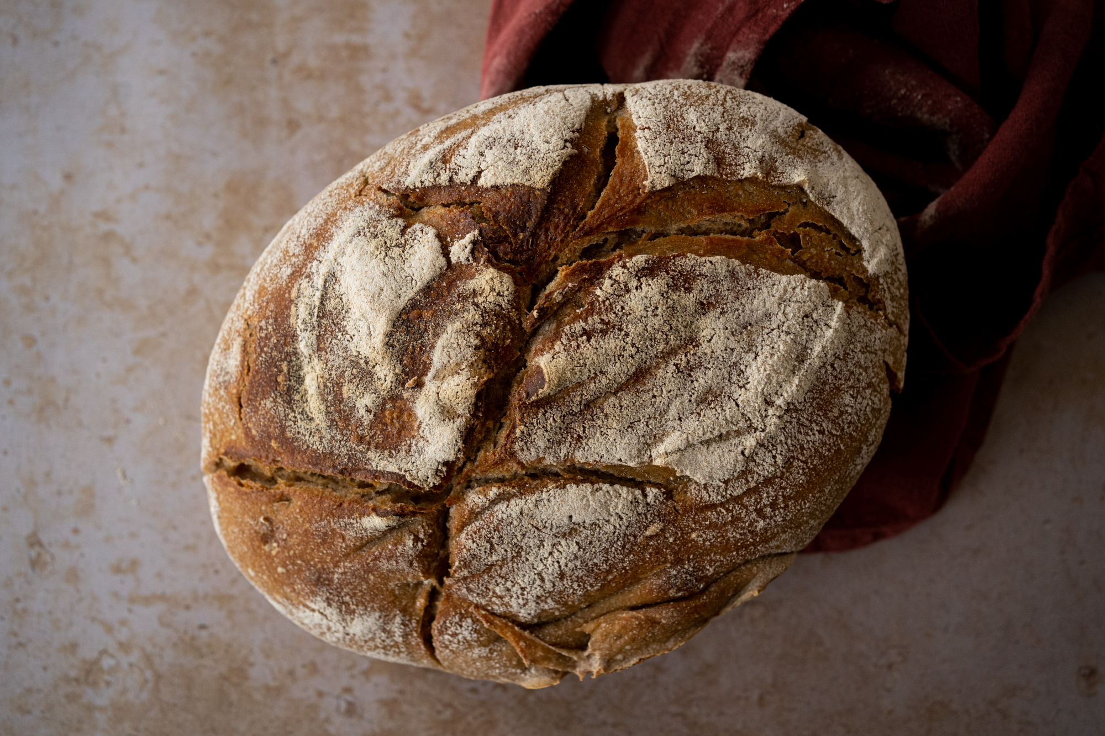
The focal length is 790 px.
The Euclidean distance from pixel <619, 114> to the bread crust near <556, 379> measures 98mm.
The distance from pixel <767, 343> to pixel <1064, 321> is 206mm.
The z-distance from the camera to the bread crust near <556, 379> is 254mm.
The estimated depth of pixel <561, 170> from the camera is 264mm.
